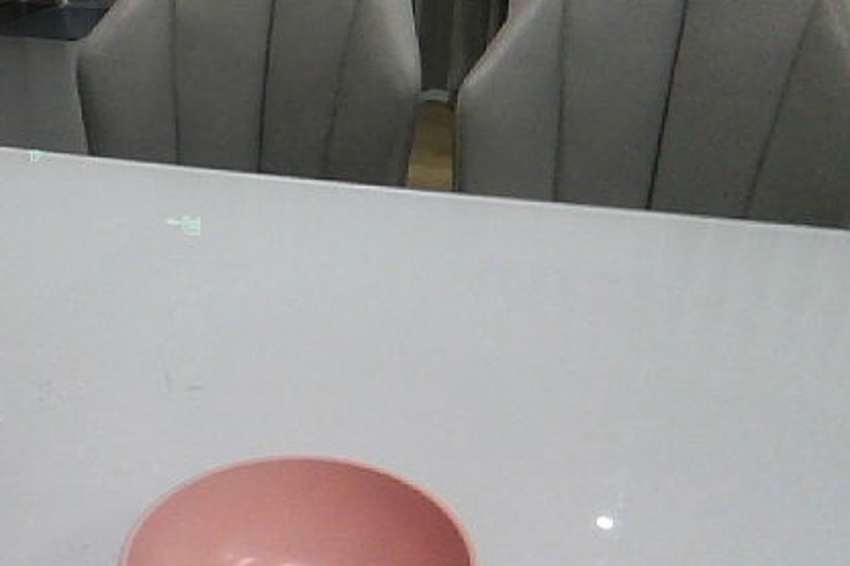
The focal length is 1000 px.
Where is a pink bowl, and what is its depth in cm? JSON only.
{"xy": [274, 524], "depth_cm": 43.4}
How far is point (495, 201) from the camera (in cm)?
88.7
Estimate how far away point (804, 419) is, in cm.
57.1
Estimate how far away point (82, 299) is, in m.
0.715
